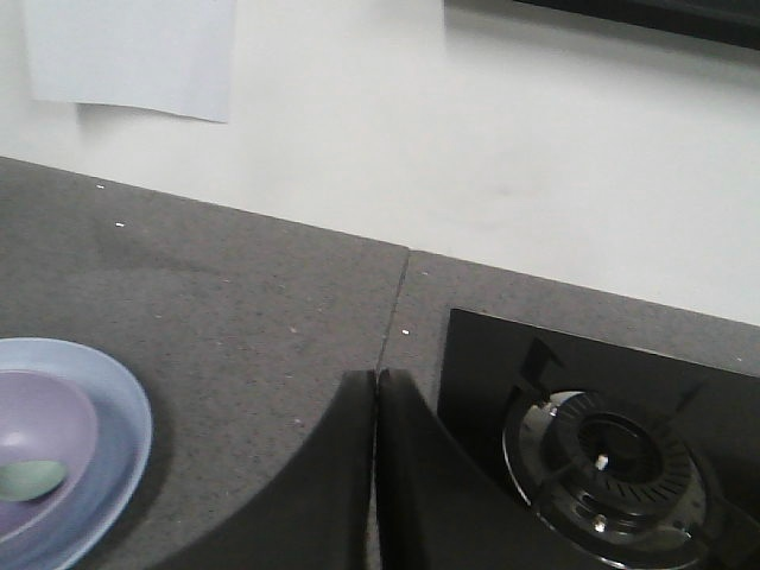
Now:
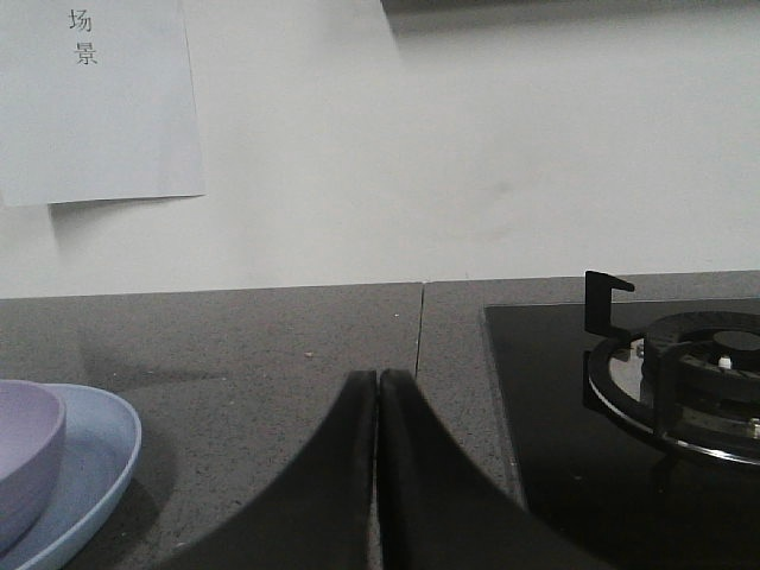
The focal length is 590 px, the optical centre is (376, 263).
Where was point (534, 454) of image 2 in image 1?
hidden
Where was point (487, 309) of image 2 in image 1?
[453, 311]
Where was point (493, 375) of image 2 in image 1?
[435, 396]
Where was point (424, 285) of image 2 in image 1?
[409, 253]
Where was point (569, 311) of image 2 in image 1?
[516, 335]
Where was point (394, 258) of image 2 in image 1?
[390, 222]
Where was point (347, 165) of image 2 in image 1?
[365, 133]
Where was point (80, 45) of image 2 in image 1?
out of view
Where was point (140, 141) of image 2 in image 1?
[170, 60]
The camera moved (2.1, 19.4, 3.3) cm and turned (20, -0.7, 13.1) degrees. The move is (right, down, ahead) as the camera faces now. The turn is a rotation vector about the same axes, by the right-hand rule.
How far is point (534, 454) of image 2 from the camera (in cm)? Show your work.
Match in image 1: hidden, so can't triangulate
Estimated depth ≈ 32.2 cm
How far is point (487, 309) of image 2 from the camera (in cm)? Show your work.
Match in image 1: (453, 311)
Lens distortion: small
Without the rotation = (453, 311) rotated by (-20, 0.7, -13.1) degrees = (502, 510)
Parallax in y = 510 - 309 = 201 px
Pixels from centre = 510 - 263 = 247 px
Depth = (focal length × move down - pixels from centre × move ahead) / parallax = (590 × 19.4 - 247 × 3.3) / 201 = (11446 - 815.1) / 201 = 10630.9 / 201 = 52.9 cm
